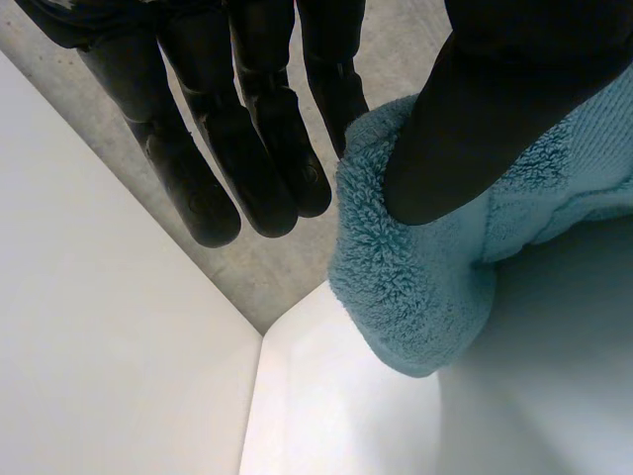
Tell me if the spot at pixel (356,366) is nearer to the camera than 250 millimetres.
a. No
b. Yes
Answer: a. No
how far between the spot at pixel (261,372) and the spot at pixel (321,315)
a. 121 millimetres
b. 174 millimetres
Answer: a. 121 millimetres
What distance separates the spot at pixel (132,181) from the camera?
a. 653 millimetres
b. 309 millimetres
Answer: a. 653 millimetres
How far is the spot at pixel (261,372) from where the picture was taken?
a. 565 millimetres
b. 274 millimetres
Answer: a. 565 millimetres
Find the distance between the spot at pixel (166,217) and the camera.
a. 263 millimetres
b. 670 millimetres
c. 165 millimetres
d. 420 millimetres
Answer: b. 670 millimetres
